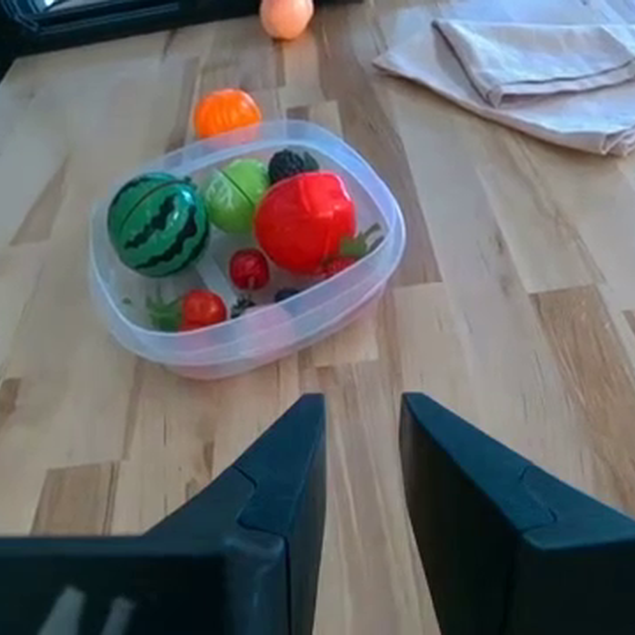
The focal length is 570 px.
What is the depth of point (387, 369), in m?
0.29
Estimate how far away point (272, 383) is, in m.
0.30
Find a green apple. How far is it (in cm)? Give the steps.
Pixel: (237, 186)
Endpoints: (219, 228), (246, 158)
Size in the image = √((246 - 219)² + (228 - 158)²) = 75 px
Actual size ≈ 4.6 cm
Depth = focal length × actual size / size in the image = 570 × 4.6 / 75 = 35.0 cm
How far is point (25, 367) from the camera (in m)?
0.33
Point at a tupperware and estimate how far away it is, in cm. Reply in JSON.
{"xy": [217, 351], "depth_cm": 26.6}
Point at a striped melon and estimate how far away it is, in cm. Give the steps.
Pixel: (157, 212)
Endpoints: (135, 178), (181, 270)
Size in the image = √((181 - 135)² + (270 - 178)²) = 103 px
Actual size ≈ 5.8 cm
Depth = focal length × actual size / size in the image = 570 × 5.8 / 103 = 32.1 cm
